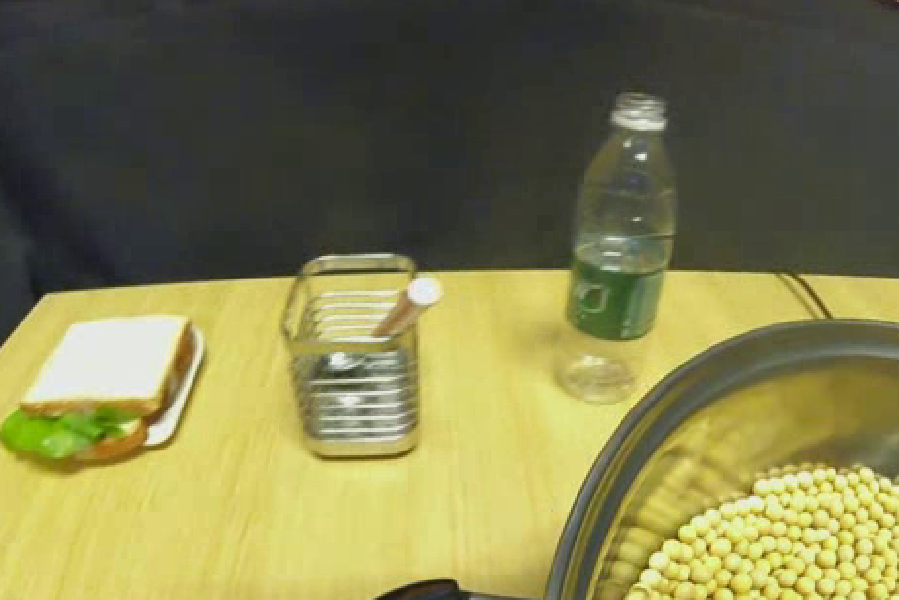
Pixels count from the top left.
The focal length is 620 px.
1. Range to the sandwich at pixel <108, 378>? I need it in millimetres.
~378mm.
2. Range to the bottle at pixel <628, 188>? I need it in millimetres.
~343mm.
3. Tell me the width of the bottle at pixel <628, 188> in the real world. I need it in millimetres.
~60mm.
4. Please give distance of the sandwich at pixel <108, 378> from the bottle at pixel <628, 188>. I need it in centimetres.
~37cm.
